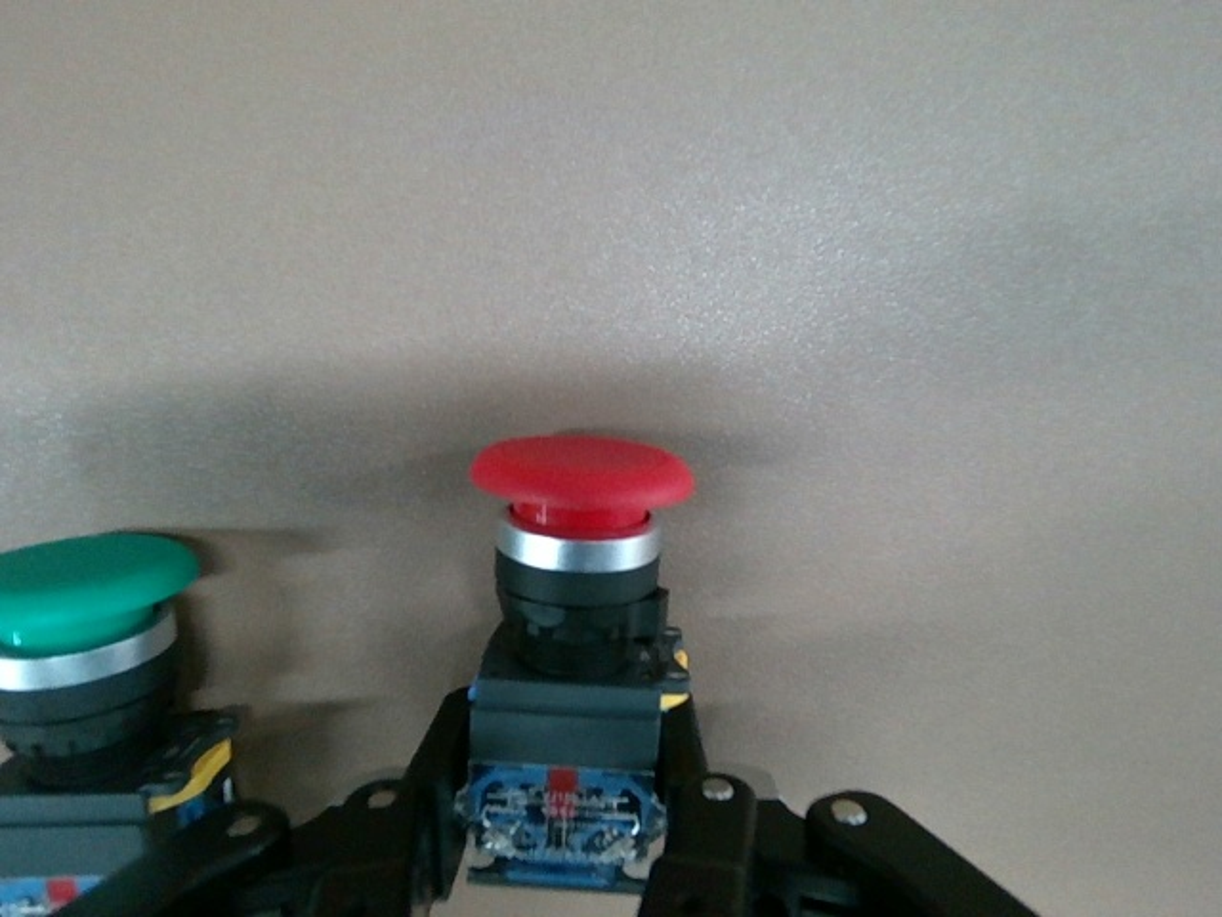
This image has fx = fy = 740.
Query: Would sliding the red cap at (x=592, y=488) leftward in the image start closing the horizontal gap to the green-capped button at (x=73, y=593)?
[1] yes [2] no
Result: [1] yes
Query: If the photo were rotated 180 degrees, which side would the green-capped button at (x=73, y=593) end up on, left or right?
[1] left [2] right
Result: [2] right
